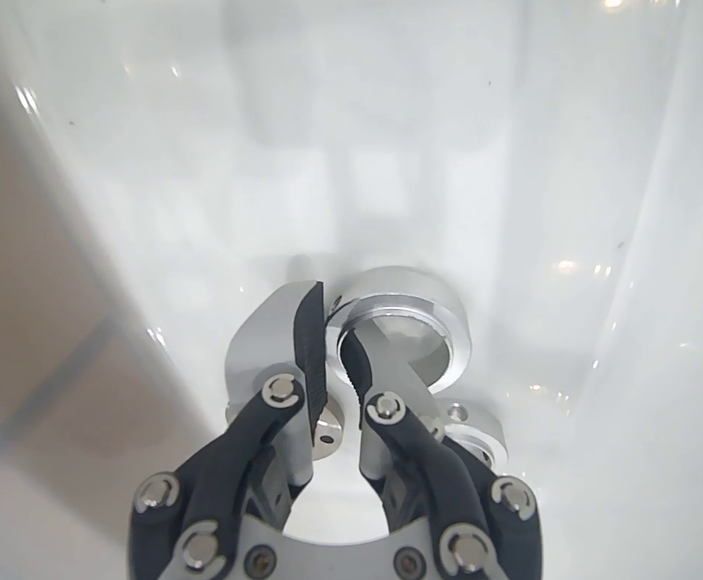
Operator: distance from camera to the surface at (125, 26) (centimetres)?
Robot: I'd say 8.7 cm.
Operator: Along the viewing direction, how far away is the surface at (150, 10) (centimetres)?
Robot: I'd say 8.5 cm.
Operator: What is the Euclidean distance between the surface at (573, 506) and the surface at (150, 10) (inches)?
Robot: About 10.6 in, straight-line.
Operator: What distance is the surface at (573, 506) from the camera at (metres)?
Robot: 0.181 m or so.
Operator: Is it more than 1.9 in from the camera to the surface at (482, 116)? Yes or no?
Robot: Yes
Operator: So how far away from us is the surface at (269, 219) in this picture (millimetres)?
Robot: About 111 mm.
